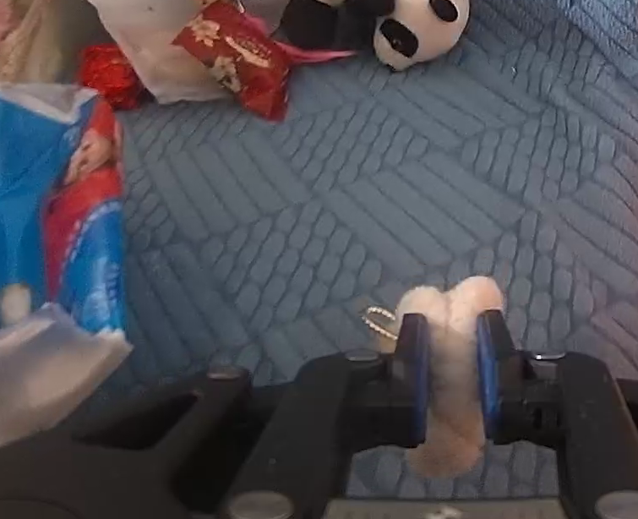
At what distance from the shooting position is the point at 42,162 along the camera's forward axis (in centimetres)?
21.9

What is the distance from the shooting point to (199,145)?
313 millimetres

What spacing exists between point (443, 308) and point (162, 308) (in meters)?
0.151

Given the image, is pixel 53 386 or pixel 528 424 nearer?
pixel 528 424

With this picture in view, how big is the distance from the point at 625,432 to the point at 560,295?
16.6 cm

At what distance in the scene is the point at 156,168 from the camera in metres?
0.306

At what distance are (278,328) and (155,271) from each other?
0.063m

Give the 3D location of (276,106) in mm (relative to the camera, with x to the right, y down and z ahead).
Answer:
(-23, -78, 319)

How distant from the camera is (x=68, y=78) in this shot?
0.374 meters

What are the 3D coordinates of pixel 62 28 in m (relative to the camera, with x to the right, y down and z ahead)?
(-0.173, -0.141, 0.365)

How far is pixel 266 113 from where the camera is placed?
317 millimetres

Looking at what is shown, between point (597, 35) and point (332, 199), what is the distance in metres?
0.176

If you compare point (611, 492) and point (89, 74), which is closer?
point (611, 492)

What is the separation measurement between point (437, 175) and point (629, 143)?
0.097 meters

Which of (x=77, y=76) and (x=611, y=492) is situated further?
(x=77, y=76)

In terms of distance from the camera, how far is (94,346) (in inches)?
6.89

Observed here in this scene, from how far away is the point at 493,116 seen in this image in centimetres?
29.5

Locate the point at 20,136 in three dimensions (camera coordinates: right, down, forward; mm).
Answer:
(-117, -43, 220)

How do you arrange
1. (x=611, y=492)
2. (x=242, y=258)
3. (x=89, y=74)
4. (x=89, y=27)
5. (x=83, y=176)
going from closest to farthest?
1. (x=611, y=492)
2. (x=83, y=176)
3. (x=242, y=258)
4. (x=89, y=74)
5. (x=89, y=27)

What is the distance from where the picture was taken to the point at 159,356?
239 mm

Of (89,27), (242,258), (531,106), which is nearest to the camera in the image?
(242,258)

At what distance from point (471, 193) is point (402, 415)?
18.9 cm

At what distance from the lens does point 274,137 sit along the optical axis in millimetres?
310
